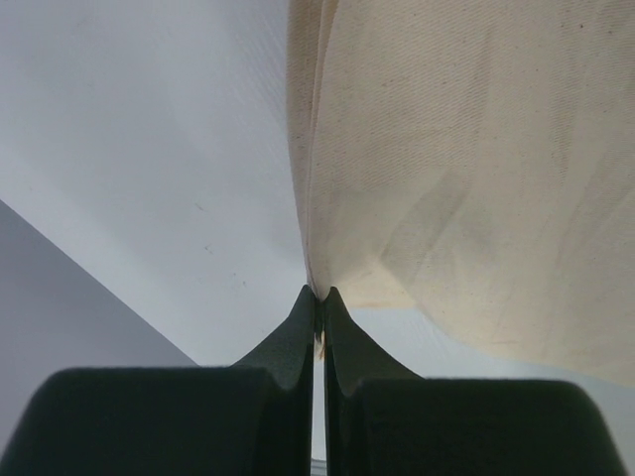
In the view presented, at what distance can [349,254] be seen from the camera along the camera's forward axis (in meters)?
0.17

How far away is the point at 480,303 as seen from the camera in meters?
0.19

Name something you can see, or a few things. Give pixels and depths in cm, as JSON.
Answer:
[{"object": "sheet", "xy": [466, 178], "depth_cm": 14.1}]

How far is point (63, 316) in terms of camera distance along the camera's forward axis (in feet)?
0.97

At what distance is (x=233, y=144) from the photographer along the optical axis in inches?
6.28

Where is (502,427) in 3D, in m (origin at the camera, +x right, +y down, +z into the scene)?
(0.014, 0.015, 0.030)

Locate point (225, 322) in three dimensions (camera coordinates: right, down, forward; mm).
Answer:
(-69, 57, 271)

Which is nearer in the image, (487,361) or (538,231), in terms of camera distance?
(538,231)

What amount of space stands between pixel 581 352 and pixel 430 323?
0.08 metres

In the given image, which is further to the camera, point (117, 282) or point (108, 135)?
point (117, 282)

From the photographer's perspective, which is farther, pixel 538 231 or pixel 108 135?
pixel 108 135

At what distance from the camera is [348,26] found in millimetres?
117

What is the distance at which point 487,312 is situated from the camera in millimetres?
190

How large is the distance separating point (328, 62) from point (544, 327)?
6.31 inches

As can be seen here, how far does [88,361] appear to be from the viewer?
12.14 inches

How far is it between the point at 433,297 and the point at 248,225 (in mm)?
98

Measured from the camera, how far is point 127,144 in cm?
17.5

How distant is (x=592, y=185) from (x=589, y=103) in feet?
0.10
